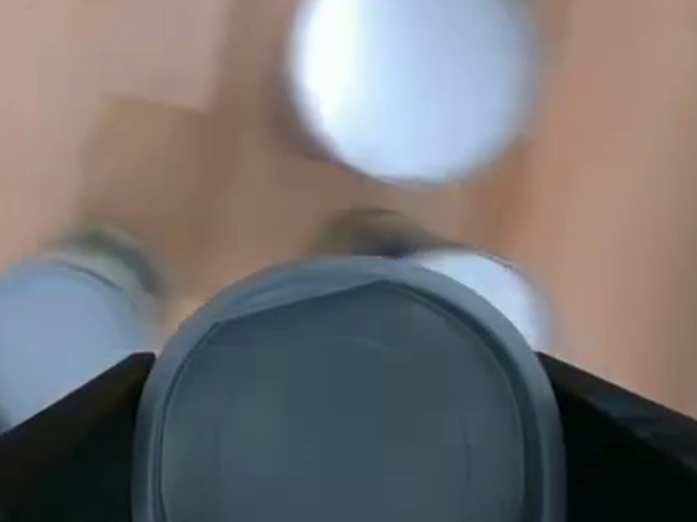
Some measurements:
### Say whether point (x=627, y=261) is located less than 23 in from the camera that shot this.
yes

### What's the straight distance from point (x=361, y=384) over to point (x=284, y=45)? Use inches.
~7.6 in

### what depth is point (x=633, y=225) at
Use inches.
~12.1 in

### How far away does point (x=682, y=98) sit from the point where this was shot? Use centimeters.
~29.9 cm

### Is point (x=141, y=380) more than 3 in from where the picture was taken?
yes

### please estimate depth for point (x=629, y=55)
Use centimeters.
~28.9 cm

